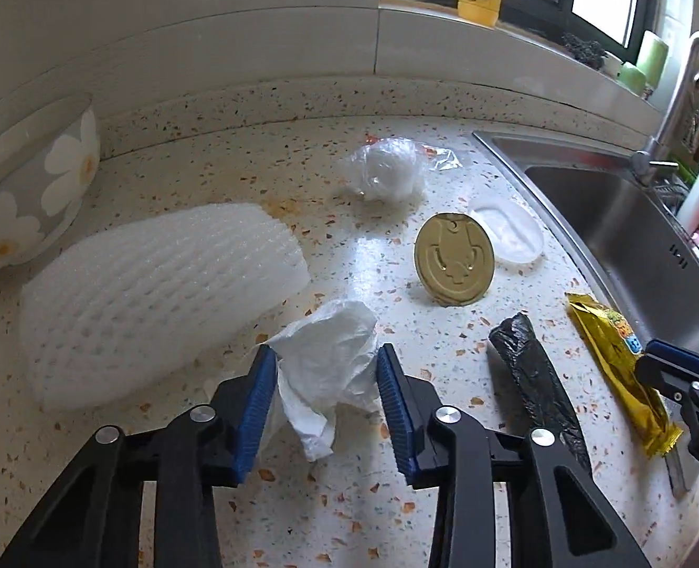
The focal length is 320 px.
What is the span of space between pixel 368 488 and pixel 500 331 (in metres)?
0.103

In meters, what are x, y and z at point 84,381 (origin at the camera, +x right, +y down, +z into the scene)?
(-0.113, 0.043, 0.100)

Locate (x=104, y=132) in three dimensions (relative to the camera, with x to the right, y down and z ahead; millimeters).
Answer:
(-257, -164, 242)

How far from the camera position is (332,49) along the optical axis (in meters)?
0.270

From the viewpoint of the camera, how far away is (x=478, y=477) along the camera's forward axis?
56 millimetres

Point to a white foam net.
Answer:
(160, 306)

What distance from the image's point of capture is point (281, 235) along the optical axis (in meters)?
0.146

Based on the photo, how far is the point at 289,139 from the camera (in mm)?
285

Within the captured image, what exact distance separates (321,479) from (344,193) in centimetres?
19.0

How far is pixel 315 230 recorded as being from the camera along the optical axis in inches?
8.25

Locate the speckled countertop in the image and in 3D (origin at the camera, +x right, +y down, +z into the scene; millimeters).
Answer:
(328, 532), at (-6, 103, 106)

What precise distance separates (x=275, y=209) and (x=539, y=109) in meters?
0.419

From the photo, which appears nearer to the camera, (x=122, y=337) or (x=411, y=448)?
(x=411, y=448)

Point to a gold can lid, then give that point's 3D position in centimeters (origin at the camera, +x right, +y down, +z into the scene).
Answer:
[454, 260], at (6.2, -1.4, 18.2)

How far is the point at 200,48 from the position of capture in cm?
22.8

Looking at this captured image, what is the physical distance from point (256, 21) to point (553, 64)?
1.321 feet

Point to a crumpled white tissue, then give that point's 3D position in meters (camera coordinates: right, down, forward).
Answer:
[328, 364], at (-0.007, 0.029, 0.116)

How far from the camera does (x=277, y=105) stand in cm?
29.4

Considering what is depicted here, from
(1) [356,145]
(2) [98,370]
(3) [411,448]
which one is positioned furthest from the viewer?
(1) [356,145]

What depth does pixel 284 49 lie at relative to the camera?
0.257m

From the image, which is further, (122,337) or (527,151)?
(527,151)
